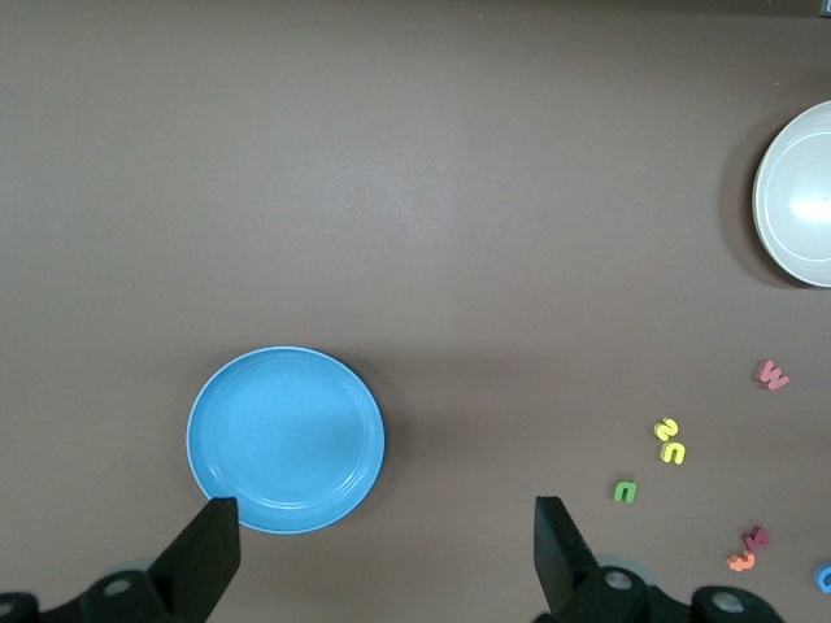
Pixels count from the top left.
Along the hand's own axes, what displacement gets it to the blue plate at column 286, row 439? Go 13.1 cm left, 9.9 cm down and 36.0 cm forward.
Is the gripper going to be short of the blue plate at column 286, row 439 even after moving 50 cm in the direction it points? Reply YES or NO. NO
